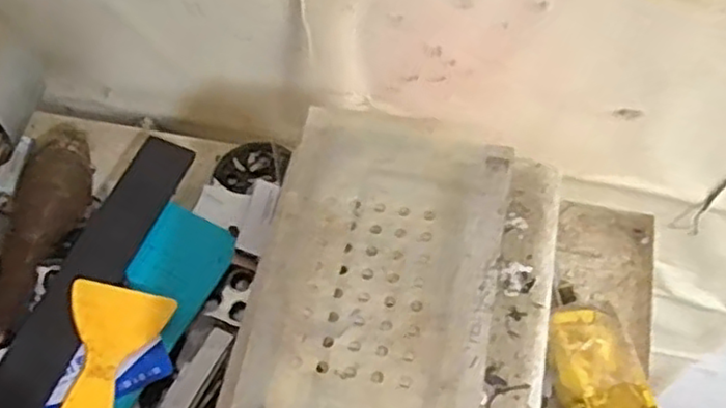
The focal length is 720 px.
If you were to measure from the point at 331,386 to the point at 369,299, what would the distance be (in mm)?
37

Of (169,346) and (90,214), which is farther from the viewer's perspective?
(90,214)

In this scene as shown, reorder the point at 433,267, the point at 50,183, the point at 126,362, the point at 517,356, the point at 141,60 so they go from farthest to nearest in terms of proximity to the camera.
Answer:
the point at 141,60 > the point at 50,183 > the point at 126,362 > the point at 517,356 > the point at 433,267

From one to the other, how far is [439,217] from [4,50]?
0.813ft

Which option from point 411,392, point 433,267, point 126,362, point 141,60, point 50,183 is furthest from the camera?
point 141,60

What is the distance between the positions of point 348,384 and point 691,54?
29.0cm

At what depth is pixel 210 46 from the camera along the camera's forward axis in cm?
49.1

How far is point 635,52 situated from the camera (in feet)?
1.414

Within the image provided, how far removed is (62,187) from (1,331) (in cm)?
9.2

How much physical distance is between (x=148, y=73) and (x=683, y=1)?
0.354 m

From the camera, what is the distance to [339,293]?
0.276 metres

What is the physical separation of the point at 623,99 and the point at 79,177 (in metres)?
0.335

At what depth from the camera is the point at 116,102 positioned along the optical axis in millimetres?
565

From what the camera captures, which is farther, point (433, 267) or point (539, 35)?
point (539, 35)

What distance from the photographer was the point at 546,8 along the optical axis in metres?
0.417

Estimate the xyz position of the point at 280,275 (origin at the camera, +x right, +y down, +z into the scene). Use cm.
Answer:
(-3.2, 2.8, 28.0)

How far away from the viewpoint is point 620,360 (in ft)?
1.208

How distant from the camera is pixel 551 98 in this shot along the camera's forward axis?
0.474m

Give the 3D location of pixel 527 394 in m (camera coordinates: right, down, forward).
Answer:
(0.070, 0.081, 0.310)

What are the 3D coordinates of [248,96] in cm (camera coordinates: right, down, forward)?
(-8.3, -7.7, 52.1)

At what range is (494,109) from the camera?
1.620ft

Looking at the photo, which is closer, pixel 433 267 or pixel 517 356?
pixel 433 267

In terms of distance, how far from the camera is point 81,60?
544 millimetres
